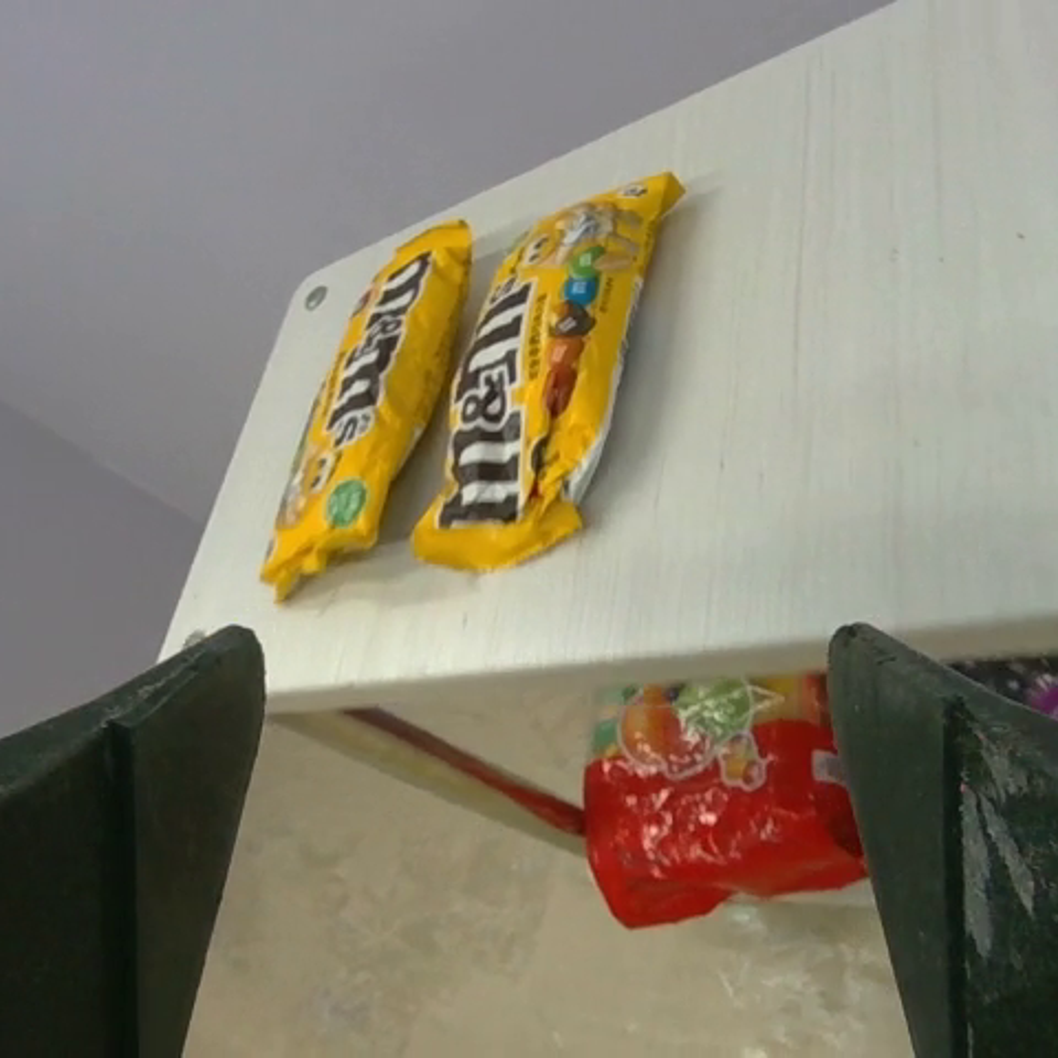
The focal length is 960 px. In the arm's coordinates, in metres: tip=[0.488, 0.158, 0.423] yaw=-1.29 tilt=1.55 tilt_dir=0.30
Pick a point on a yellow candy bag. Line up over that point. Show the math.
Yellow candy bag: at (371, 408)
Where the gripper would land: (725, 774)
Offset right in the image ≈ -0.088 m
Offset up in the image ≈ 0.125 m
Image right, in the arm's axes = (cos(yaw), sin(yaw)) = (cos(-1.29), sin(-1.29)) = (0.277, -0.961)
Image up, in the arm's axes = (-sin(yaw), cos(yaw)) = (0.961, 0.277)
Move = offset right · image right + offset up · image up = -0.088 · (0.277, -0.961) + 0.125 · (0.961, 0.277) = (0.096, 0.119) m
Goal = tip + move = (0.488, 0.158) + (0.096, 0.119) = (0.584, 0.277) m
Distance to move = √(0.096² + 0.119²) = 0.153 m
Lined up to begin with (within 0.02 m)? 0.153 ≥ 0.02, so no
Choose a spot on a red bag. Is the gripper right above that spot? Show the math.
Red bag: at (715, 799)
Where the gripper would land: (725, 774)
Offset right in the image ≈ -0.103 m
Offset up in the image ≈ 0.088 m (measured parallel to the ground, though from here the point appears below the landing spot)
Image right, in the arm's axes = (cos(yaw), sin(yaw)) = (cos(-1.29), sin(-1.29)) = (0.277, -0.961)
Image up, in the arm's axes = (-sin(yaw), cos(yaw)) = (0.961, 0.277)
Move = offset right · image right + offset up · image up = -0.103 · (0.277, -0.961) + 0.088 · (0.961, 0.277) = (0.056, 0.123) m
Goal = tip + move = (0.488, 0.158) + (0.056, 0.123) = (0.544, 0.281) m
Distance to move = √(0.056² + 0.123²) = 0.135 m
Lined up (within 0.02 m)? 0.135 ≥ 0.02, so no
